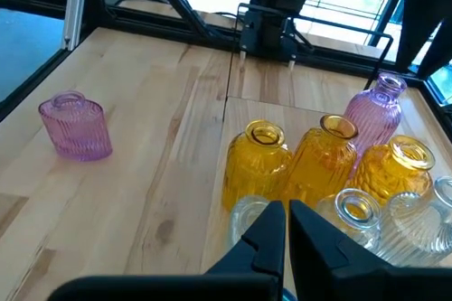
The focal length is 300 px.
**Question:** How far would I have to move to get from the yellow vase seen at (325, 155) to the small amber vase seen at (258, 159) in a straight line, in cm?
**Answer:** Approximately 6.2 centimeters.

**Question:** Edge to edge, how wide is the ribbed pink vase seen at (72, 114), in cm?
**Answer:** Approximately 6.7 centimeters.

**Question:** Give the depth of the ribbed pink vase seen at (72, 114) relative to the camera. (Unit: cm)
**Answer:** Approximately 33.3 centimeters.

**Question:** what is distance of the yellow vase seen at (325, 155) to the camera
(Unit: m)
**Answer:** Approximately 0.268 meters.

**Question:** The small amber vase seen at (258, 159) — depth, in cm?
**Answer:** Approximately 25.7 centimeters.

